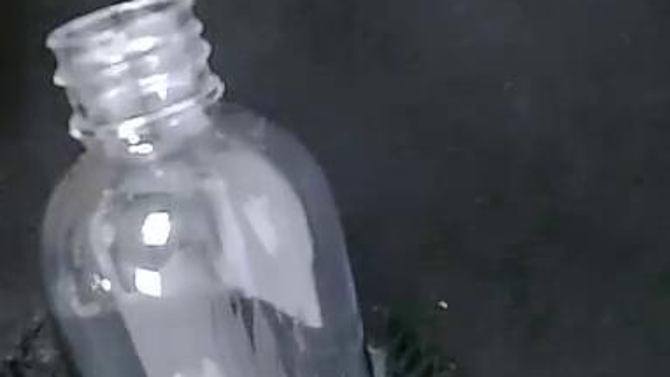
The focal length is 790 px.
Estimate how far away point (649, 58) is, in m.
0.152
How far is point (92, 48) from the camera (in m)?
0.115
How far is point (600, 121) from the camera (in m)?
0.153
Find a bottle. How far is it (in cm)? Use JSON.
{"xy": [199, 274], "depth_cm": 11.8}
